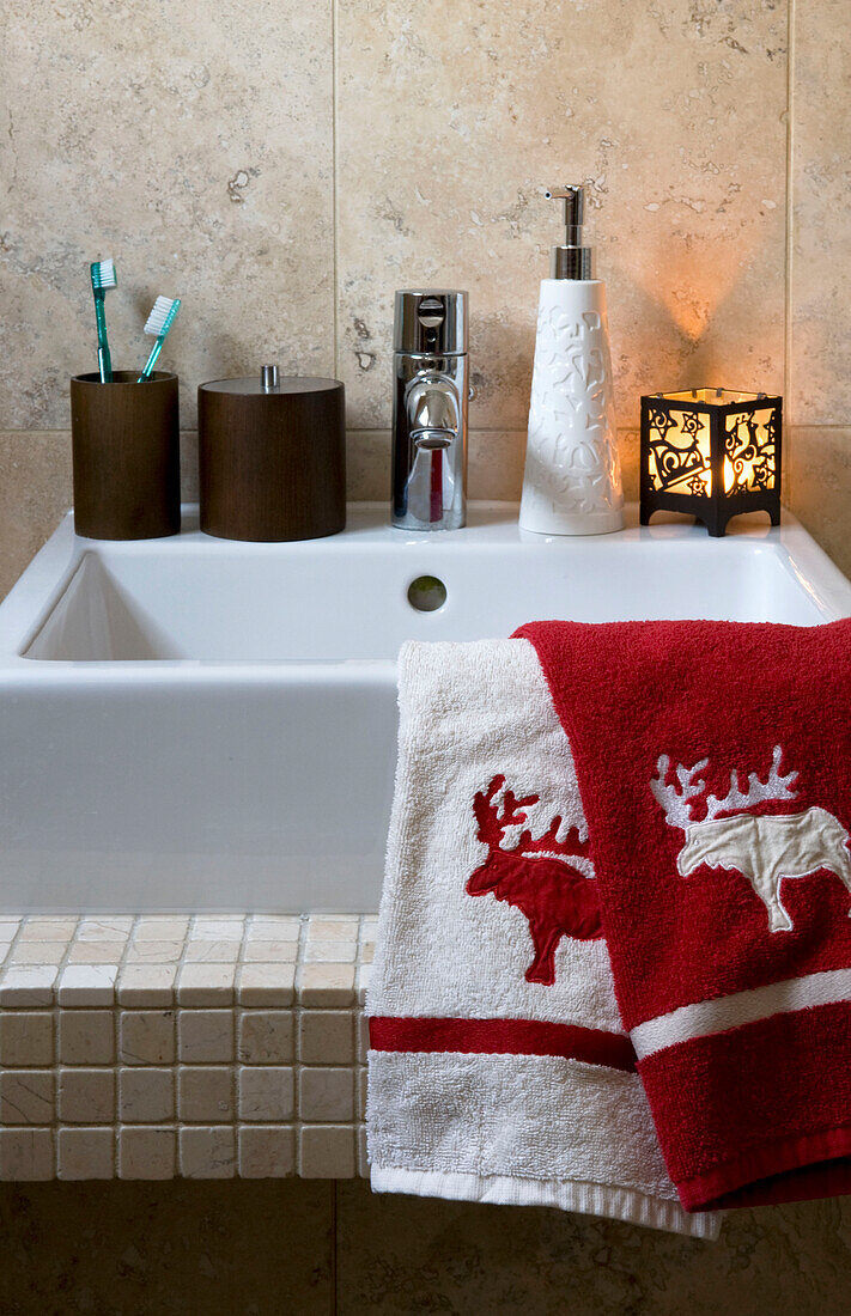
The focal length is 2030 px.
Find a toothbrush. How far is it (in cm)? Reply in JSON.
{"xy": [101, 315], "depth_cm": 132.2}
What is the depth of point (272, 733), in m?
1.01
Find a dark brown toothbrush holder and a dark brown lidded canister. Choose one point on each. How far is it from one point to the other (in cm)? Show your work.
Dark brown toothbrush holder: pixel (126, 456), depth ≈ 130.3 cm
Dark brown lidded canister: pixel (272, 457), depth ≈ 129.8 cm
Offset in the image plane ≈ 9.4 cm
Depth offset = 130.3 - 129.8 = 0.5 cm
Straight-line distance = √(offset in the image plane² + depth offset²) = √(9.4² + 0.5²) = 9.4 cm
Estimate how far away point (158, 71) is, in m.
1.34
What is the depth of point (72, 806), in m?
1.02
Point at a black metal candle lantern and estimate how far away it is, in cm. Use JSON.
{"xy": [710, 455], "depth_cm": 132.0}
